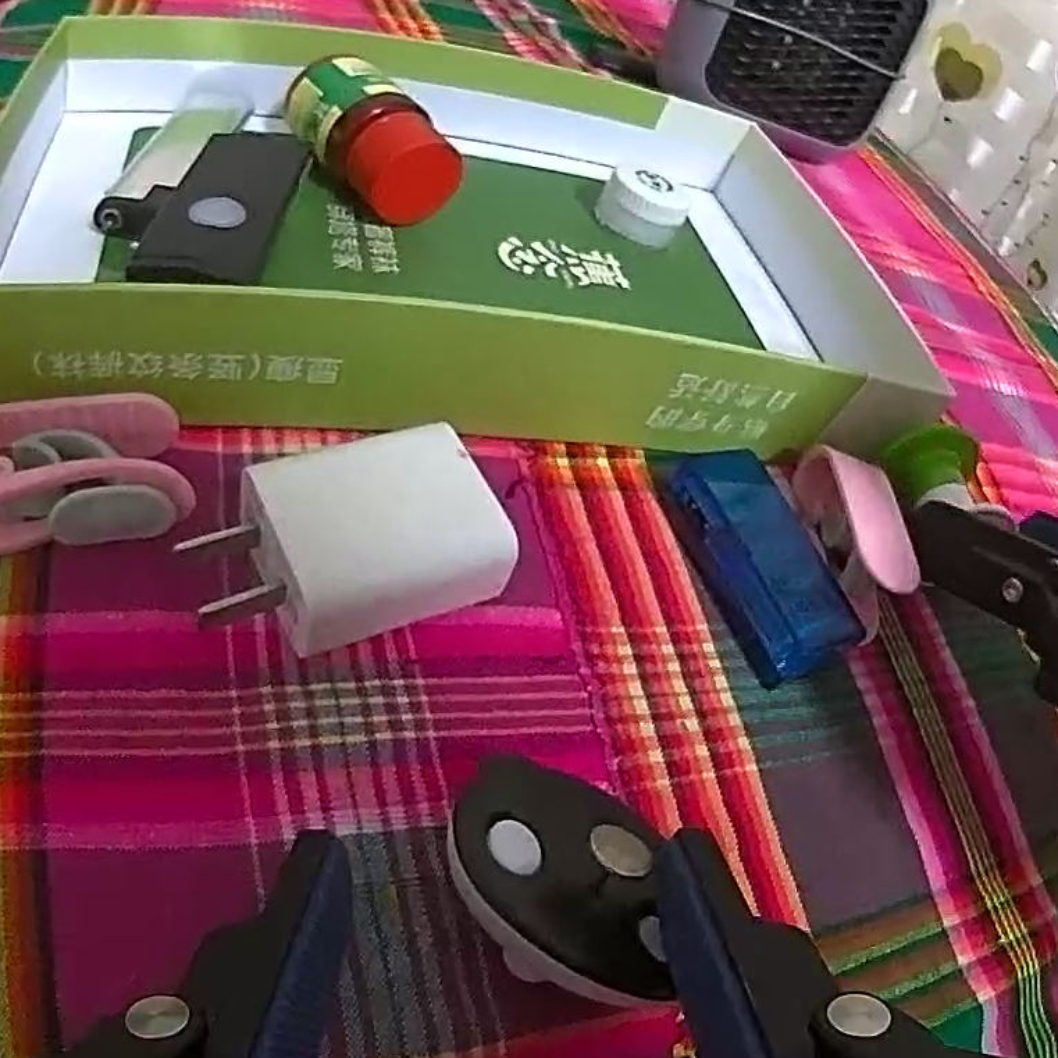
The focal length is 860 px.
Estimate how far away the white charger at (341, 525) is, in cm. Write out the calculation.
Real span ≈ 3.3 cm
Edges: (317, 450), (376, 634)
Span in the image = √((376 - 317)² + (634 - 450)²) = 193 px
Depth = focal length · real span / span in the image = 860 · 3.3 / 193 = 14.7 cm
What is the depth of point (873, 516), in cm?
17.9
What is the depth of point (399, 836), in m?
0.13
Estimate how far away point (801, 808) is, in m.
0.16
